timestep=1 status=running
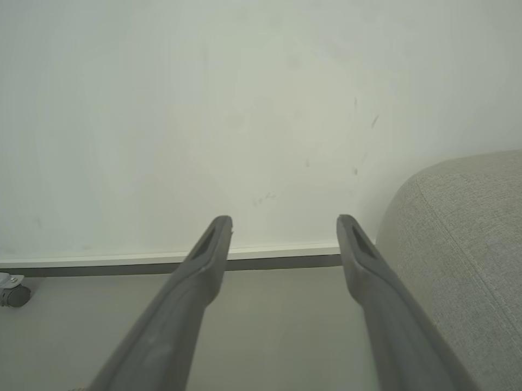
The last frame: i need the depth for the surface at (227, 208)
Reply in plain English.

Depth: 58.0 centimetres.

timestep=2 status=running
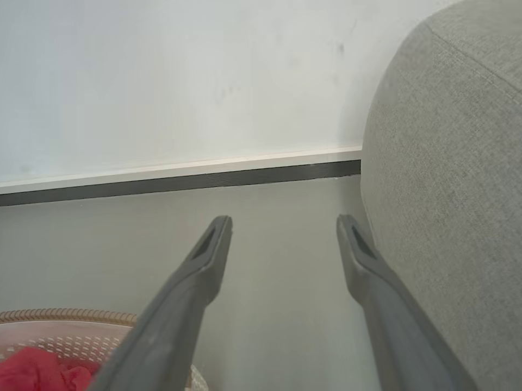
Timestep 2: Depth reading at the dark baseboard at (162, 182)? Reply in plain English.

Looks like 61.7 centimetres.

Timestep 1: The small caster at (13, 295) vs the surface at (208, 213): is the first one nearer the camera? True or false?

False

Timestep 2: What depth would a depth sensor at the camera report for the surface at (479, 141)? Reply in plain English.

Estimated at 13.7 centimetres.

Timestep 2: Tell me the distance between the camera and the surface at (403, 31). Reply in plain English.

It's 35.8 centimetres away.

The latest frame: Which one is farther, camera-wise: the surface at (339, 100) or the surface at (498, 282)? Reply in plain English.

I'd go with the surface at (339, 100).

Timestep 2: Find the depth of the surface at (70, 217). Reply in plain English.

64.6 centimetres.

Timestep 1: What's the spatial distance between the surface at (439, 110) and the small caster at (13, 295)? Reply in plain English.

About 102.8 centimetres, straight-line.

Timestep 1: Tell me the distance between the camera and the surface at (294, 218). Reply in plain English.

I'd estimate 56.4 centimetres.

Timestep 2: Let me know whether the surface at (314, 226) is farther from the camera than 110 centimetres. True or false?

False

